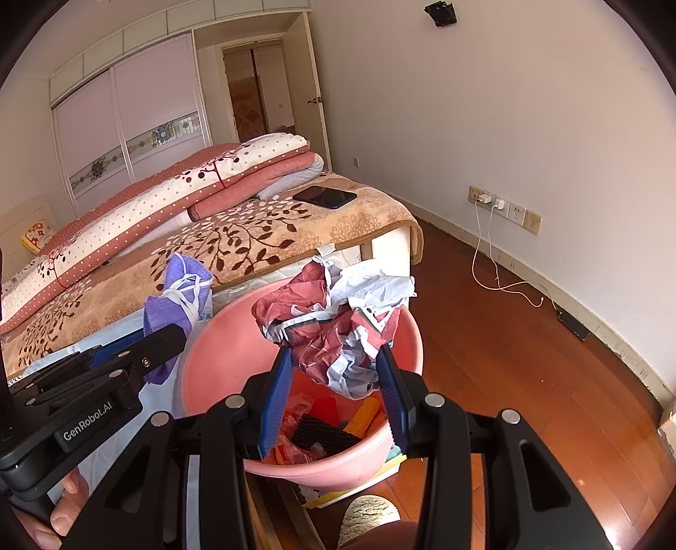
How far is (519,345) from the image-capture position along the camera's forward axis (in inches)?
28.33

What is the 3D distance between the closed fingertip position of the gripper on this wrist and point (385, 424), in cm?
6.2

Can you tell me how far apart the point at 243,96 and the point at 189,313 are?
3.652 meters

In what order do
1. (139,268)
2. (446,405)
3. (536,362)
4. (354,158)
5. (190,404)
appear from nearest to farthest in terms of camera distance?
(446,405) < (190,404) < (139,268) < (536,362) < (354,158)

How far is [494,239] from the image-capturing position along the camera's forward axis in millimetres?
1090

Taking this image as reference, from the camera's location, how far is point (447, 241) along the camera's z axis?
131.1 centimetres

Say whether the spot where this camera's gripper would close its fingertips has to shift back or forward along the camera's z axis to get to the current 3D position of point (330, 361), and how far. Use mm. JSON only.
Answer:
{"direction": "back", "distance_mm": 26}

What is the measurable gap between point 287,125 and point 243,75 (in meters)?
0.985

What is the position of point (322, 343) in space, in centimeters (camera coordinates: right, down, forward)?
(-0.6, 2.5, 11.2)

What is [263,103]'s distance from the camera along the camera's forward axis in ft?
8.929

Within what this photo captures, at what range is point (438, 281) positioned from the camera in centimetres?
105.6

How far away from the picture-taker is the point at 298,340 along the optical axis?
11.8 centimetres

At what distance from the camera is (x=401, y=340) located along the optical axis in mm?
230

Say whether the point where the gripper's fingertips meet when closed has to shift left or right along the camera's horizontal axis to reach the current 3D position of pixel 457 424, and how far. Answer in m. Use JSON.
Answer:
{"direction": "right", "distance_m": 0.034}

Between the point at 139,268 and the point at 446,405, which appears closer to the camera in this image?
the point at 446,405

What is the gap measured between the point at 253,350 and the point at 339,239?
0.268 m

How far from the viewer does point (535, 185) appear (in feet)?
2.520

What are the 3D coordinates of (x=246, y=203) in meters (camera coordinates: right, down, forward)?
(-0.239, -0.224, 0.645)

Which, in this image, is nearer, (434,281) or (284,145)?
(284,145)

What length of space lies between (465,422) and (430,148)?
5.031 ft

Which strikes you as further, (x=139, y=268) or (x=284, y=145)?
(x=284, y=145)

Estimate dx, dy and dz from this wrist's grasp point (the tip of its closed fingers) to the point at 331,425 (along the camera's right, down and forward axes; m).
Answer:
(-0.008, 0.153, 0.194)

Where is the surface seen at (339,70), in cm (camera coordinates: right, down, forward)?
(3.2, -183.5, 164.7)

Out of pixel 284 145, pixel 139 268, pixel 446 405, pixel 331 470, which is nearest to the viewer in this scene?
pixel 446 405

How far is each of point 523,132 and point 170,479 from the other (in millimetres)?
1241

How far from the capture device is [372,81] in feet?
4.560

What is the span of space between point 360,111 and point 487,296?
1.659 metres
